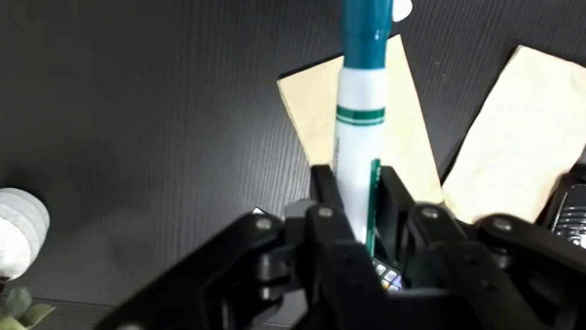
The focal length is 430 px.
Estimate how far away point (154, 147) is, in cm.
39.7
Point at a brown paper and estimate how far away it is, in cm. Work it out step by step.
Position in the image: (549, 96)
Edge pixels: (482, 216), (570, 62)
Span in the image = √((570 − 482)² + (216 − 62)²) = 177 px
Physical span ≈ 15.8 cm
Distance from the camera = focal length × physical span / span in the image = 430 × 15.8 / 177 = 38.4 cm
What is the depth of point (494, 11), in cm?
34.2
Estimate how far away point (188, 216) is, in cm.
42.9
